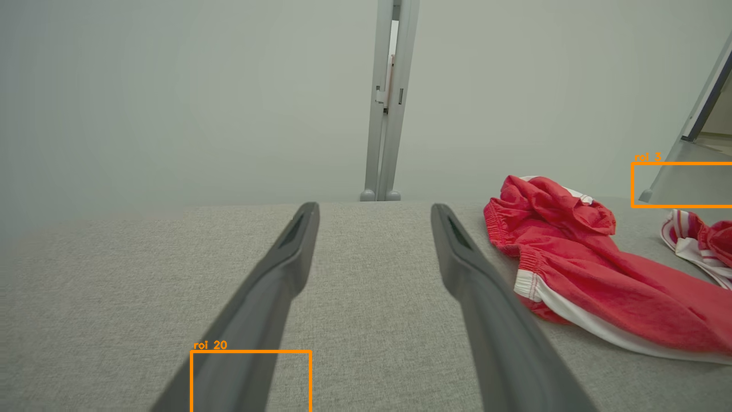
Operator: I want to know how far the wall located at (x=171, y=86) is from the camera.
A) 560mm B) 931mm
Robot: A
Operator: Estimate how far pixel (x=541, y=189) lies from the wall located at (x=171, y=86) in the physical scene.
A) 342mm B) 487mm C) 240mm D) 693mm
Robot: D
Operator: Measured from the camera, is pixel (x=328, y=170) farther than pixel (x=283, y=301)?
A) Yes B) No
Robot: A
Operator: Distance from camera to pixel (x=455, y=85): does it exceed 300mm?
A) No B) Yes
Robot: B
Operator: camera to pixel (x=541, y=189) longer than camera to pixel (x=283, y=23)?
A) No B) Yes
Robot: A
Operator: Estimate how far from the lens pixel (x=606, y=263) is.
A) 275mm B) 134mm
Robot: A
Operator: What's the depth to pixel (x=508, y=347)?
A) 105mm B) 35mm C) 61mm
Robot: C
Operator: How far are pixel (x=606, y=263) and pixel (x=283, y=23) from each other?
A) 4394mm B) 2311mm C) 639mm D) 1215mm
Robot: C
